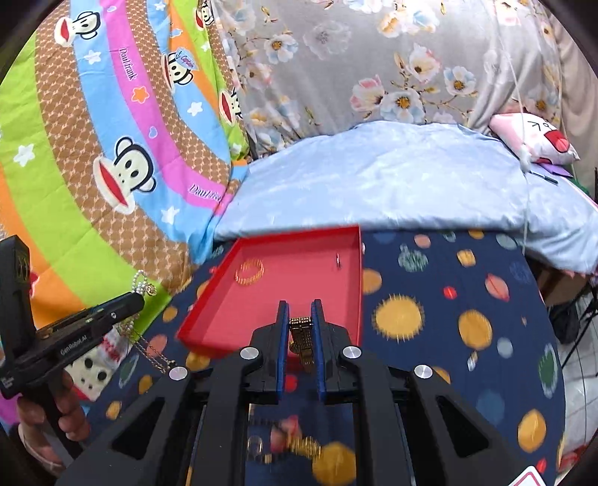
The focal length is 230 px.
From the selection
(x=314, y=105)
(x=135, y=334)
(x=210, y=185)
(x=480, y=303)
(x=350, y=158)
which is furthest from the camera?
(x=314, y=105)

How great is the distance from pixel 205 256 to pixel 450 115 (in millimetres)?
1196

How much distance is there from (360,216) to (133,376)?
0.515 meters

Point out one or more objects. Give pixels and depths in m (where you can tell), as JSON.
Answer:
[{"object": "gold bangle", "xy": [249, 273]}, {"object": "small ring", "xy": [338, 261]}, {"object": "gold link bracelet", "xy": [302, 337]}, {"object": "shallow red tray", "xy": [209, 317], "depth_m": 0.348}]

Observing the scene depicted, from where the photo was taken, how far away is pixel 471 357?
0.194 m

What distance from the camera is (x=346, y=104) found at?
946 millimetres

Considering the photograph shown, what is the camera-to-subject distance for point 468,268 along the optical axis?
0.299 m

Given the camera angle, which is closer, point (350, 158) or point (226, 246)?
point (226, 246)

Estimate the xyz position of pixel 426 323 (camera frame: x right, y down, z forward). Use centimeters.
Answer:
(16.0, 9.0, 25.3)

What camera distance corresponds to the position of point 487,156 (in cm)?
58.6

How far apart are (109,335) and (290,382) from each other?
1.158ft

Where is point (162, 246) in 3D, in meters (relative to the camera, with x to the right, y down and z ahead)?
(-0.338, -0.014, 0.497)

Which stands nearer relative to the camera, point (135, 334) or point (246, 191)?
point (135, 334)

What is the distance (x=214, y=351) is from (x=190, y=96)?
0.900 m

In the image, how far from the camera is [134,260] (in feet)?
1.364

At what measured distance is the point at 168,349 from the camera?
0.318m

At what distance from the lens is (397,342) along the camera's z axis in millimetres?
246

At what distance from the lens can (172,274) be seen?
0.457m
